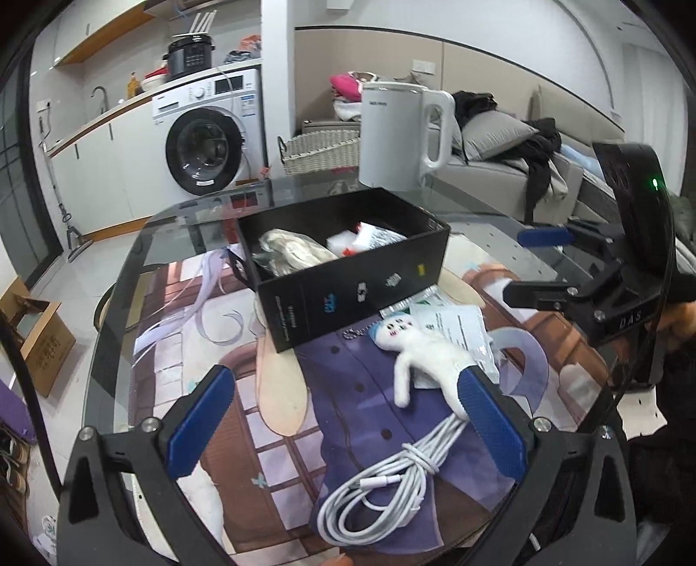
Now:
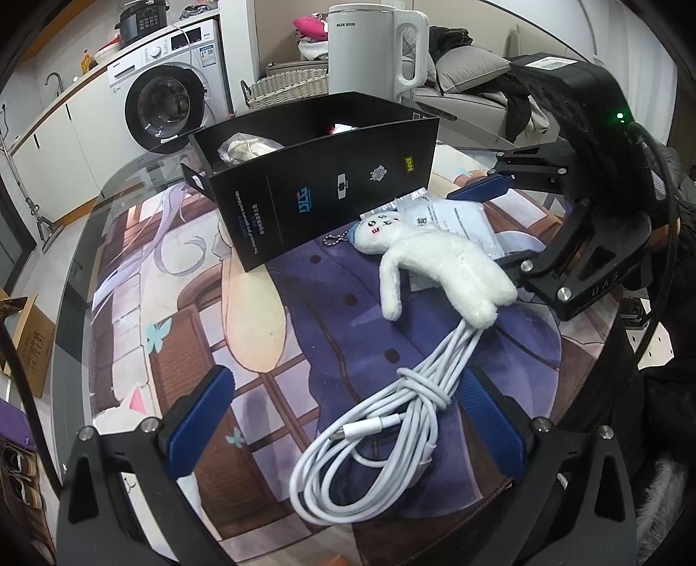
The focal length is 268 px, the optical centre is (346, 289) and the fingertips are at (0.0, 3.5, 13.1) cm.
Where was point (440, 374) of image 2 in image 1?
[432, 450]
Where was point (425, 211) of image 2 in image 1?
[433, 318]
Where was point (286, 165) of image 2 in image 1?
[318, 277]
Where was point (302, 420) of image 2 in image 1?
[313, 474]
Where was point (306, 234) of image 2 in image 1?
[329, 327]
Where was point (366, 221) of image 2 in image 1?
[386, 323]
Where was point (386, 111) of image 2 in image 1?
[406, 212]
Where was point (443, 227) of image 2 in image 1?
[447, 335]
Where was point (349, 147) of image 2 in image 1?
[370, 262]
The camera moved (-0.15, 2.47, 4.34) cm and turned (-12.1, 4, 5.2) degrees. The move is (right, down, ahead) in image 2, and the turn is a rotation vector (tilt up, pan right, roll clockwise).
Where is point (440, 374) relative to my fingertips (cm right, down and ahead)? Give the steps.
Same point in image 1: (432, 450)
Lens distortion: too large to triangulate
Estimated depth ≈ 10.9 cm
Right of the camera ≈ 4.1 cm
Down from the camera ≈ 3.7 cm
From the fingertips = (right, down, depth) − fingertips = (4.1, 3.7, 10.9) − (0.0, 3.5, 13.1) = (4.1, 0.2, -2.2) cm
Between the fingers? maybe
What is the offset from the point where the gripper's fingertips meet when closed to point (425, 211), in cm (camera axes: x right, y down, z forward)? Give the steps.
Same point in image 1: (433, 318)
Lens distortion: too large to triangulate
Estimated depth ≈ 18.9 cm
Right of the camera ≈ 6.0 cm
Down from the camera ≈ -5.8 cm
From the fingertips = (right, down, depth) − fingertips = (6.0, -5.8, 18.9) − (0.0, 3.5, 13.1) = (6.0, -9.3, 5.8) cm
Between the fingers? no
